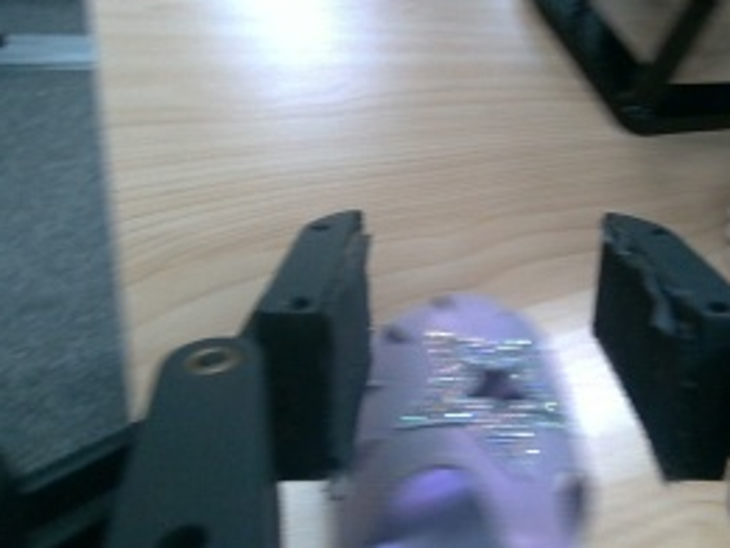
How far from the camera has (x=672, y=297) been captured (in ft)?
0.257

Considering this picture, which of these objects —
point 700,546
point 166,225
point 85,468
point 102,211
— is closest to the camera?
point 85,468

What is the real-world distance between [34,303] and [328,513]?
84.0 centimetres

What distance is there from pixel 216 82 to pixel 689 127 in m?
0.254

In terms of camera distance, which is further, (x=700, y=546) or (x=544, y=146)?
(x=544, y=146)

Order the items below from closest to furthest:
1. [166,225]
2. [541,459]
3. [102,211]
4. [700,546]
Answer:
1. [541,459]
2. [700,546]
3. [166,225]
4. [102,211]

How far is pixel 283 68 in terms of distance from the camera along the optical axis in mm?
301

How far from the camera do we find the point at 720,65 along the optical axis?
37.9 cm

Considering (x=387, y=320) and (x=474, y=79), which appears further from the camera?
(x=474, y=79)

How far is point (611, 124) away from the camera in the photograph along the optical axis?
1.048 feet

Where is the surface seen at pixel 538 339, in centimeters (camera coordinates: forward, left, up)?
(18.7, -5.5, -2.1)

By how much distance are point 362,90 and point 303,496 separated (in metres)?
0.195

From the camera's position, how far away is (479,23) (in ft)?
1.164

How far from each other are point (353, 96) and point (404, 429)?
7.46 inches

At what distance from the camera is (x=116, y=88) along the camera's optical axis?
0.907 ft

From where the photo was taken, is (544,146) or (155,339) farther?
(544,146)

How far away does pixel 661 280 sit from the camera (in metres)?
0.083

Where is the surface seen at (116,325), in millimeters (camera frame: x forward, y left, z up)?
(897, 342, -72)

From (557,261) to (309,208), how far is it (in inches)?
4.25

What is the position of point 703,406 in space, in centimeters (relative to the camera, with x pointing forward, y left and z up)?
(7.5, -4.5, -1.8)

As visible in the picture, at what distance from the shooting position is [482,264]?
0.248 m

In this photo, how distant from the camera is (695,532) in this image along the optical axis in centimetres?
19.4

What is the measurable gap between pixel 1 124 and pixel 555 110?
3.418 ft
